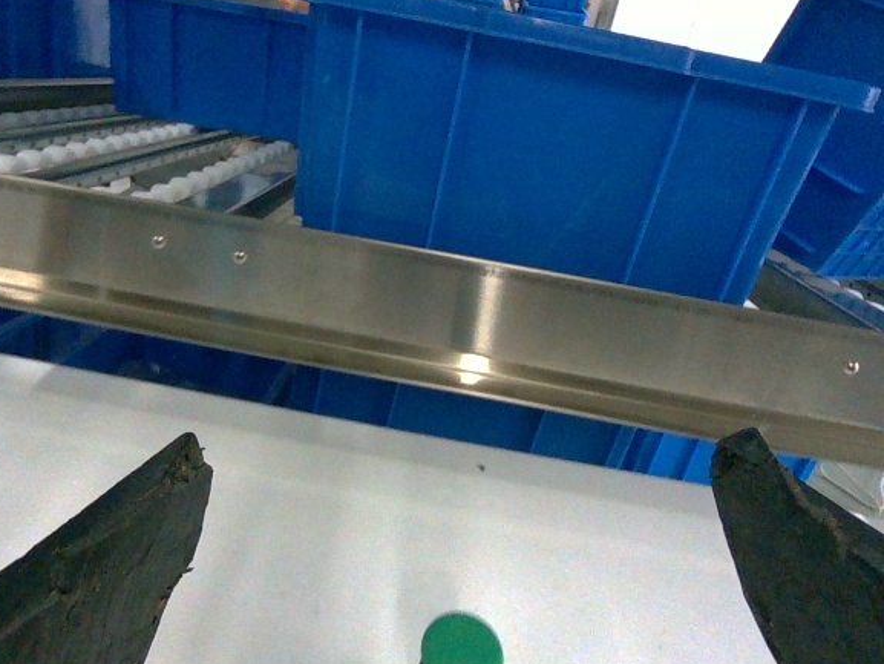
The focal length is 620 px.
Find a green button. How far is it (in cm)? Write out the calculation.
Location: (460, 644)
Opposite edges: (422, 641), (500, 641)
Size in the image = 500 - 422 = 78 px
Physical size ≈ 3.6 cm
Distance = focal length * physical size / size in the image = 620 * 3.6 / 78 = 28.6 cm
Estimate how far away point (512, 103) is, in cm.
37.4
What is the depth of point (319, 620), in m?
0.362
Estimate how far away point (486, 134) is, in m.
0.383
